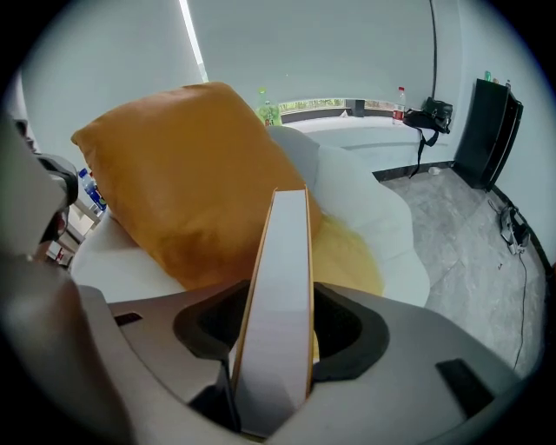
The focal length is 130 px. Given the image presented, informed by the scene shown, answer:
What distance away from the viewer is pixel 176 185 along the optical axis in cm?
14.9

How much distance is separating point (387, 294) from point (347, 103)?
1.01m

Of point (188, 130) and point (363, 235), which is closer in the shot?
point (188, 130)

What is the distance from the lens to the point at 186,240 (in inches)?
6.33

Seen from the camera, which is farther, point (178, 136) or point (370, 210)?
point (370, 210)

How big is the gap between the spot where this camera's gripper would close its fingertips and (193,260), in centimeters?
13.9

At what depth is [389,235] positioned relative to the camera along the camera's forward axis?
1.033ft

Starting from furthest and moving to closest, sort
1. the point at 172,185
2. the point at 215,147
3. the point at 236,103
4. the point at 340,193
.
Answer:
the point at 340,193, the point at 236,103, the point at 215,147, the point at 172,185

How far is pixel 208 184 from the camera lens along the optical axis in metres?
0.18

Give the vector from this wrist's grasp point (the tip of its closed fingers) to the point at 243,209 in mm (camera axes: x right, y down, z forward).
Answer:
(-55, -68, 106)

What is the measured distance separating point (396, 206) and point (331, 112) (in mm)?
705

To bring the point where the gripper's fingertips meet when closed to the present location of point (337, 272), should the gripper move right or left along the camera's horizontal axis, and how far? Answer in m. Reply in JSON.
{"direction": "right", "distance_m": 0.131}

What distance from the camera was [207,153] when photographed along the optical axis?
0.18 metres

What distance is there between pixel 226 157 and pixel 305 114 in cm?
74.5

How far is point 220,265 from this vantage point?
187 millimetres

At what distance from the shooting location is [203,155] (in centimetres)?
17.3

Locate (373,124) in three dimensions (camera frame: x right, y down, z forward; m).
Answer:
(0.497, -0.502, 0.530)

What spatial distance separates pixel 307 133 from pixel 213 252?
567mm

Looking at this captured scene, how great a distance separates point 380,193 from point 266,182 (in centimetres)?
38.0

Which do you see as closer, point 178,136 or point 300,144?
point 178,136

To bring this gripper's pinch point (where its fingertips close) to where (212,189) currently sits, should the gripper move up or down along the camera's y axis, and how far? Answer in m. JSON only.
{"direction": "up", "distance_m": 0.095}

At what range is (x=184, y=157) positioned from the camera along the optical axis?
155mm

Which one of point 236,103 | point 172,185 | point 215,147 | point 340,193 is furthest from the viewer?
point 340,193

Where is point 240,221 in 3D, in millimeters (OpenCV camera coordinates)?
(-66, 5, 206)

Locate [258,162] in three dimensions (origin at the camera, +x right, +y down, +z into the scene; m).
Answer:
(-0.044, -0.107, 0.241)

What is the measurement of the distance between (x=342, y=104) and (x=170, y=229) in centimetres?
103.1

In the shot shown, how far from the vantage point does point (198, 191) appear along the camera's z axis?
0.17m
